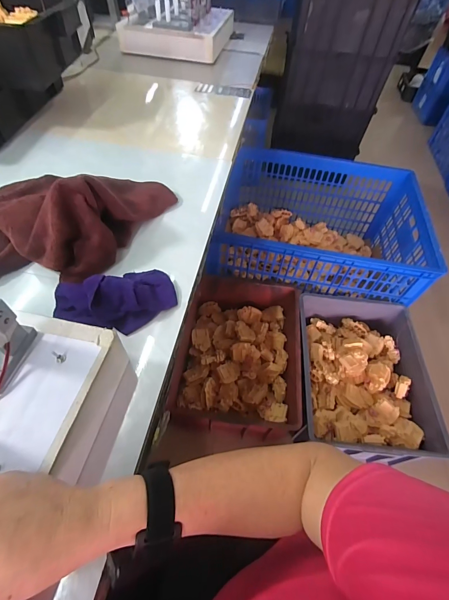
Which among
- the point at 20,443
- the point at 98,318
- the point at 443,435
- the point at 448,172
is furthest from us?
the point at 448,172

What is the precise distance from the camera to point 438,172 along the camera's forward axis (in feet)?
7.093

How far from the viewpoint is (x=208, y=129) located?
0.766 meters

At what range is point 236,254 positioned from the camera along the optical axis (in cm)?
111.8

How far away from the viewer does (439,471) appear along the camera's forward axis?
1061 mm

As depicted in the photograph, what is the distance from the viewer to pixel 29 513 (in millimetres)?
201

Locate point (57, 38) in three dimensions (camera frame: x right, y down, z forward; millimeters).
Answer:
(-334, -521, 604)

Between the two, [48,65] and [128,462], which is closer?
[128,462]

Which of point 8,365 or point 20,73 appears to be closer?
point 8,365

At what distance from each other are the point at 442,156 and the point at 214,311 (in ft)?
7.105

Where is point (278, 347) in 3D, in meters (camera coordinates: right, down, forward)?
(0.197, 0.174, 1.113)

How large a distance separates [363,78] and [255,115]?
60.2 centimetres

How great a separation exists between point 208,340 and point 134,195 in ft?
2.252

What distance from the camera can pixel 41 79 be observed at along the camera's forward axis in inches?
23.79

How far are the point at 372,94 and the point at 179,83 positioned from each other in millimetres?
1150

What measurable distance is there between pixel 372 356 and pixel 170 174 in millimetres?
930

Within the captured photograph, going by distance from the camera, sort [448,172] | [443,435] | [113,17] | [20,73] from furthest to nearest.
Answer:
[448,172], [113,17], [443,435], [20,73]

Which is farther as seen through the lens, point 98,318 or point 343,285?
point 343,285

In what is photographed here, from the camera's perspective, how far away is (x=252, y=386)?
3.352 feet

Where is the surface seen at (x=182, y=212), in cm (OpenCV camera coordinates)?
(-7.8, -16.2, 56.4)

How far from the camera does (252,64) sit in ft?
3.328

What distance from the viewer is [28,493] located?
0.693 feet

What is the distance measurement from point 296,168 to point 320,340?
0.803m
